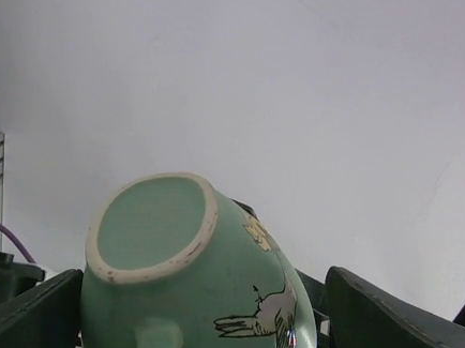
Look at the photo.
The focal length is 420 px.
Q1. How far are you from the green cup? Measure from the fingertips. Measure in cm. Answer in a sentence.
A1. The green cup is located 4.1cm from the end effector's fingertips.

